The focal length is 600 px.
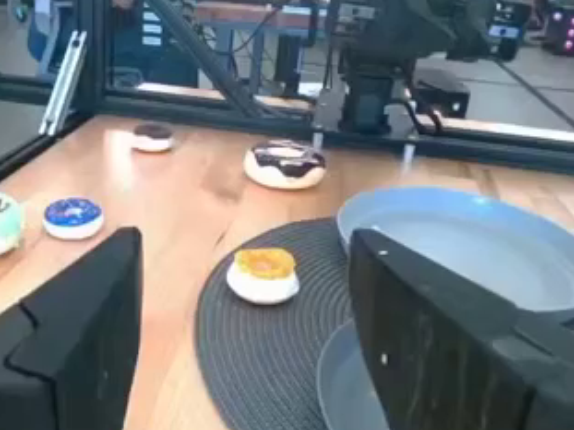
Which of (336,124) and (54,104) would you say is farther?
(336,124)

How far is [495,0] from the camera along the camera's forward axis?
558mm

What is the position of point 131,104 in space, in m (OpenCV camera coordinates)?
(-0.208, -0.148, 0.770)

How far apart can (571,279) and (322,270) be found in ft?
0.613

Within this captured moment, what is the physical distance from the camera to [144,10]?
77.6 centimetres

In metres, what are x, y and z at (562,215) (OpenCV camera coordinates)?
(0.262, -0.002, 0.636)

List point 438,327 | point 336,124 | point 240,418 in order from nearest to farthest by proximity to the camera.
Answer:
point 438,327 < point 240,418 < point 336,124

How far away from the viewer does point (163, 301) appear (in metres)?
0.405

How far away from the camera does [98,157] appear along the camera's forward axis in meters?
0.625

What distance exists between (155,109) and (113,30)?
128 millimetres

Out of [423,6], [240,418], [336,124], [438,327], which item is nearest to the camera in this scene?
[438,327]

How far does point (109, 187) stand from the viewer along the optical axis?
0.564 m

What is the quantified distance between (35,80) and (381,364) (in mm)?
816

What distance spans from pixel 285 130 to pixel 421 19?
0.861 ft

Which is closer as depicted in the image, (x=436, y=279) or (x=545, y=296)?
(x=436, y=279)

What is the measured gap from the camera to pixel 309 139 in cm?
76.0

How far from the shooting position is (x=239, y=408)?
0.327m

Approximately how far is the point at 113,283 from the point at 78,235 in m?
0.409

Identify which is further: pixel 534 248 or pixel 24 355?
pixel 534 248

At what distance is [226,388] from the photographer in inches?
13.36

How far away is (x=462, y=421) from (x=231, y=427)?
256 mm

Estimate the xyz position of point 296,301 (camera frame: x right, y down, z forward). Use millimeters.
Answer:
(4, 60, 429)

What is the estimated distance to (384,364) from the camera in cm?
9.6
